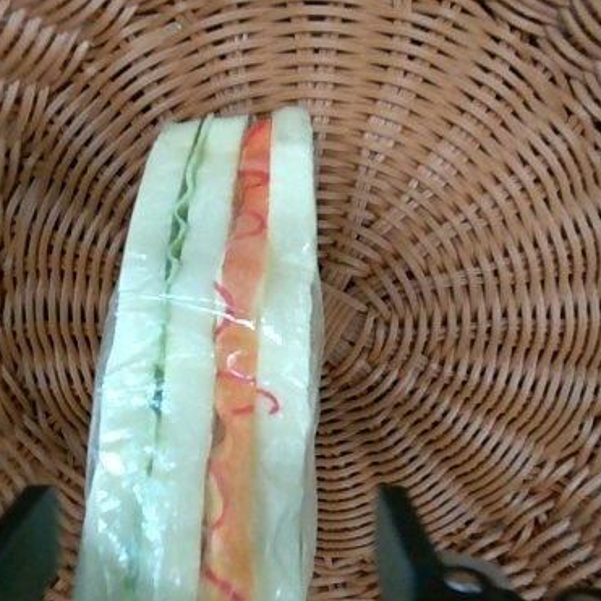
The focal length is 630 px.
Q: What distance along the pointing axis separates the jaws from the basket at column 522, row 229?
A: 2.1 inches
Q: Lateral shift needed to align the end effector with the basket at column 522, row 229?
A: right by 3.8 inches
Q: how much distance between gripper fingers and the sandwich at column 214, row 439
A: 1.3 inches
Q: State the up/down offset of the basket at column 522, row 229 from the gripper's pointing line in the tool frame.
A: up by 2.7 inches
